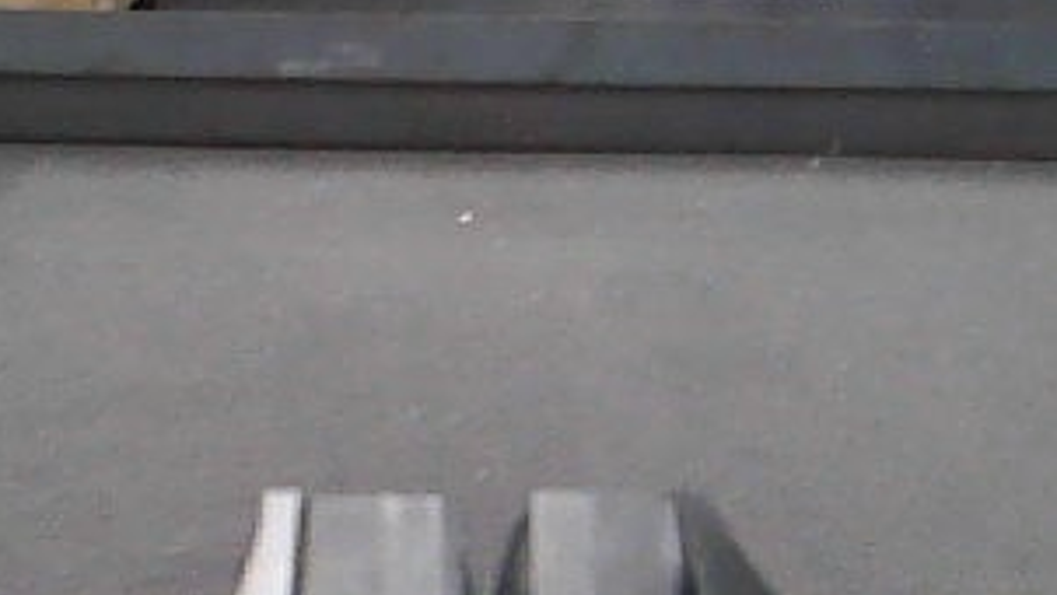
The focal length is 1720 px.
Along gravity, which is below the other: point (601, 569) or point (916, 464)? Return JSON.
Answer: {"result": "point (916, 464)"}
